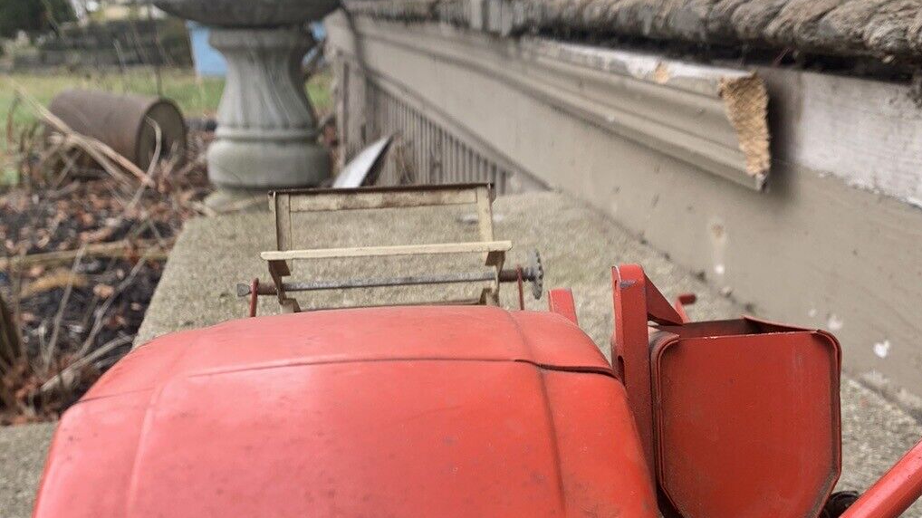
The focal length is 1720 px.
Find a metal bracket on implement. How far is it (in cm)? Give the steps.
Location: (383, 253)
Opposite edges: (264, 253), (536, 253)
Span in pixels = 536 - 264 = 272 px
Physical span ≈ 8.7 cm
Distance = focal length · physical span / span in pixels = 1720 · 8.7 / 272 = 55.0 cm
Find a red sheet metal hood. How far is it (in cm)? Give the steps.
Location: (342, 475)
Opposite edges: (33, 515), (638, 446)
Span in pixels = √((638 - 33)² + (515 - 446)²) = 609 px
Physical span ≈ 15.7 cm
Distance = focal length · physical span / span in pixels = 1720 · 15.7 / 609 = 44.3 cm
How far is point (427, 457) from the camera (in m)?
0.45
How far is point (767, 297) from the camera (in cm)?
66.9
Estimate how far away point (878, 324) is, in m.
0.61
